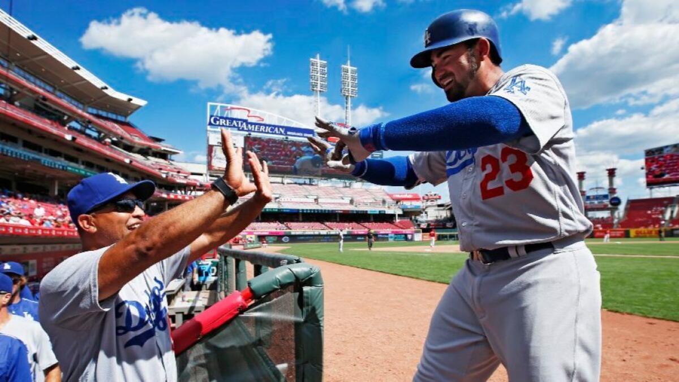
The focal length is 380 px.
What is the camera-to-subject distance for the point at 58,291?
4.40ft

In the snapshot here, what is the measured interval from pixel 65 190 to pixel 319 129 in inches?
1459

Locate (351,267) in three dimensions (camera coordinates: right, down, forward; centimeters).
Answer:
(45, 287, 1430)

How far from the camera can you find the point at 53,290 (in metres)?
1.35

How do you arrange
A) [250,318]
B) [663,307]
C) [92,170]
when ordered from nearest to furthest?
1. [250,318]
2. [663,307]
3. [92,170]

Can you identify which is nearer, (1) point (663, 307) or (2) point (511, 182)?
(2) point (511, 182)

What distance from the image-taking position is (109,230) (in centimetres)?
170

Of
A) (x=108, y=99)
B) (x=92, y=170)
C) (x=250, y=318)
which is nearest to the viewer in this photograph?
(x=250, y=318)

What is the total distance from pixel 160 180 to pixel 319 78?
79.2ft

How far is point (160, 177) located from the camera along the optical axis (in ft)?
129

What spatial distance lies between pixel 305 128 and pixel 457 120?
46.5 m

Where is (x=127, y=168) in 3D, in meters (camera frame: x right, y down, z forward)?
(-19.96, -2.08, 36.16)

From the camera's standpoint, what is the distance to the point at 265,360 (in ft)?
6.49

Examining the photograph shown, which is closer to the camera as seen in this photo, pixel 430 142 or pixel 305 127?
pixel 430 142

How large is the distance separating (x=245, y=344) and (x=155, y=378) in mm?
460

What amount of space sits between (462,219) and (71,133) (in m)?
31.6

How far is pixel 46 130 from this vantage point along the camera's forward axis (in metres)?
23.3

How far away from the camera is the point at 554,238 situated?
1.52m

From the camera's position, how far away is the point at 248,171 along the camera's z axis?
40000 mm

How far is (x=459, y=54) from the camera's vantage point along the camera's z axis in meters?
1.71

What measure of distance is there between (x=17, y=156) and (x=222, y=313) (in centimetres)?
2500

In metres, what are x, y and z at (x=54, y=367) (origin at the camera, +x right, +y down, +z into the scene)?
(-1.81, 1.12, 2.43)
